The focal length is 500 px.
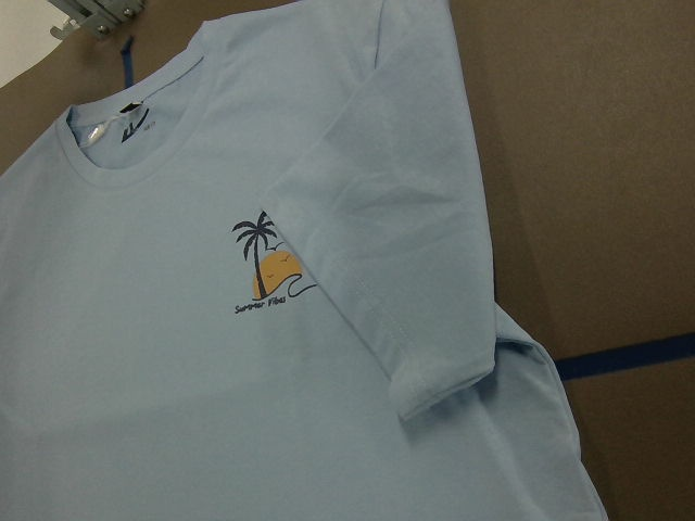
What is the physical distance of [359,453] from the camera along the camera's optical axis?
272 millimetres

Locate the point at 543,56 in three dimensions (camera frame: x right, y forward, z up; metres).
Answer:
(0.109, 0.281, 0.113)

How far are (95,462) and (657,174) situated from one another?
39.3 centimetres

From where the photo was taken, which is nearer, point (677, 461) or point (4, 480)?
point (677, 461)

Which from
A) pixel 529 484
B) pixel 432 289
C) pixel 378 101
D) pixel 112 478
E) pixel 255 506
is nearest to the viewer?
pixel 529 484

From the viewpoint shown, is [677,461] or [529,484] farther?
[529,484]

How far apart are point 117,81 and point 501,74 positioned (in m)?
0.343

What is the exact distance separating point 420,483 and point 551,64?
235 millimetres

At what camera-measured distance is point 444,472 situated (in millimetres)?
250

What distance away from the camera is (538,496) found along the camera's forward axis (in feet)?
0.750

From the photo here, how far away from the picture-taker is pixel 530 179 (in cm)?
26.8

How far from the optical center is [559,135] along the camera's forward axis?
0.267 meters

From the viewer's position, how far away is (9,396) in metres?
0.413

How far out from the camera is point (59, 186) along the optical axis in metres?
0.453

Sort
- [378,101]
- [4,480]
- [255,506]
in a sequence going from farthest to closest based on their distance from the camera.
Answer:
1. [4,480]
2. [378,101]
3. [255,506]

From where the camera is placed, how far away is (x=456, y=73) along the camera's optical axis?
297 millimetres

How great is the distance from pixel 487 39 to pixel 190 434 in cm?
30.7

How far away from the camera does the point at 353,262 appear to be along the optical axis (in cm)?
29.8

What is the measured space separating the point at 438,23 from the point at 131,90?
10.81 inches

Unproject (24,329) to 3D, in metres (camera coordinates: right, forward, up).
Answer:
(-0.276, 0.426, -0.060)

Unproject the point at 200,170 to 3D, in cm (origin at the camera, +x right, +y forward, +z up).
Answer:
(-11.2, 37.8, 6.6)

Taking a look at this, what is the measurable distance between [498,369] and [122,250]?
298 millimetres
